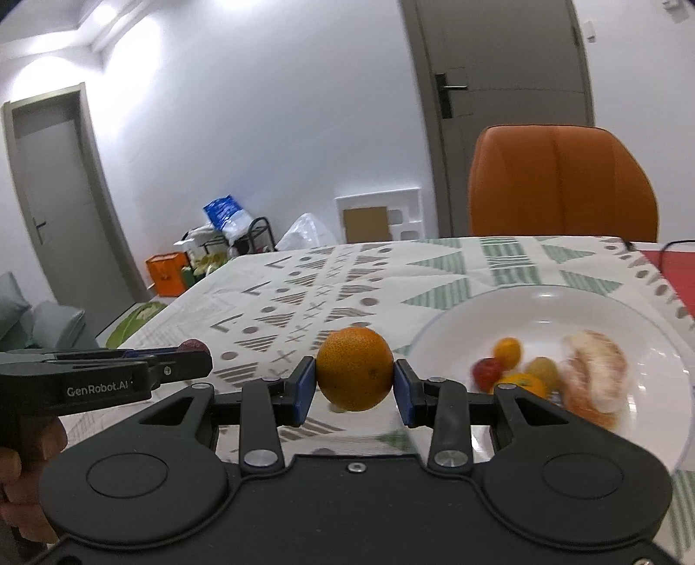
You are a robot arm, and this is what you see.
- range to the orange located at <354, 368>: 4.8 inches
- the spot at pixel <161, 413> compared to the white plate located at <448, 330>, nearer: The spot at pixel <161, 413>
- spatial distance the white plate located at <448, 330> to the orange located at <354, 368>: 5.3 inches
